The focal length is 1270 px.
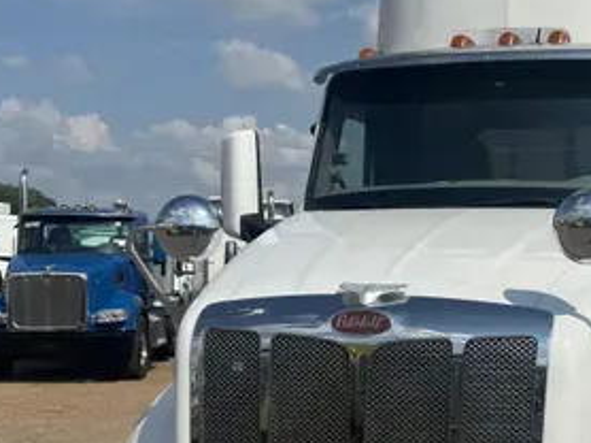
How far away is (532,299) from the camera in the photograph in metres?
4.08

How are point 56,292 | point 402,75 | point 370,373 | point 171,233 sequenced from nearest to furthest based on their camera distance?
point 370,373
point 171,233
point 402,75
point 56,292

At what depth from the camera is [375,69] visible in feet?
20.0

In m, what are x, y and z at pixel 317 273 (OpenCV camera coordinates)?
(0.08, 0.18, 4.54)

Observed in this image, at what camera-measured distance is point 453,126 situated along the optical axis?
577cm

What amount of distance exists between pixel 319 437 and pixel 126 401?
12.2 m

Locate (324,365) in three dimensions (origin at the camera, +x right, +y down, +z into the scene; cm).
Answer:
(9, 46, 407)

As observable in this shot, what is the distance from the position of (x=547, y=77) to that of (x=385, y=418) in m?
2.27

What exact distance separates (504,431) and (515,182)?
178cm

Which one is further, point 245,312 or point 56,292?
point 56,292

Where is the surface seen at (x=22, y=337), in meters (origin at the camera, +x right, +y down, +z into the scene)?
(-3.76, 1.62, 18.29)

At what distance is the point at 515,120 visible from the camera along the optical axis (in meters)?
5.66

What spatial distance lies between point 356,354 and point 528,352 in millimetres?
544

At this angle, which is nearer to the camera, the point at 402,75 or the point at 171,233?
the point at 171,233

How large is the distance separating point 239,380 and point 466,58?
2328 millimetres

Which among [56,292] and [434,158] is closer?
[434,158]

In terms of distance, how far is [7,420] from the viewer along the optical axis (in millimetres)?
14118

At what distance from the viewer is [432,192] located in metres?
5.56

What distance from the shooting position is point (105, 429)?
522 inches

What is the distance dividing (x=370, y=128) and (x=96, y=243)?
44.8 ft

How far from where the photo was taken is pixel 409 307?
13.2 feet

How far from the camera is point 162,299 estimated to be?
528 centimetres

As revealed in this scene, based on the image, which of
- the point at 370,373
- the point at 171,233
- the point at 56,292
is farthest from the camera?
the point at 56,292
